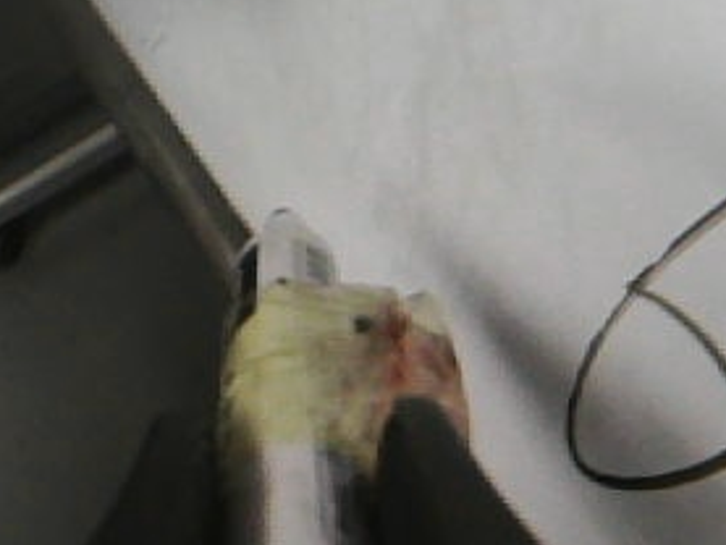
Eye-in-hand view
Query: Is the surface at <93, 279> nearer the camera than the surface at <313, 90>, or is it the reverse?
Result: The surface at <313, 90>
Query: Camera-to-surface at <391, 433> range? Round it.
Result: Roughly 11 cm
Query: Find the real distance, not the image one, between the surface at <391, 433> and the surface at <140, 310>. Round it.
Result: Roughly 124 cm
